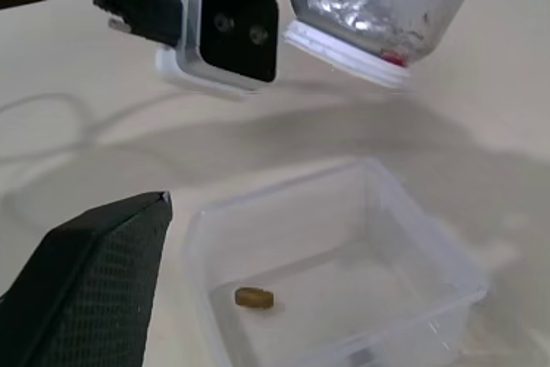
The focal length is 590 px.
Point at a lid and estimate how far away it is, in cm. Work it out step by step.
Pixel: (325, 46)
Endpoints: (288, 30), (406, 83)
Size in the image = sqrt((406 - 288)^2 + (83 - 30)^2) = 129 px
Actual size ≈ 4.1 cm
Depth = focal length * actual size / size in the image = 590 * 4.1 / 129 = 18.8 cm
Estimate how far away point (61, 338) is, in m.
0.06
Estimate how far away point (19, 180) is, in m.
0.39
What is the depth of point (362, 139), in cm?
40.8
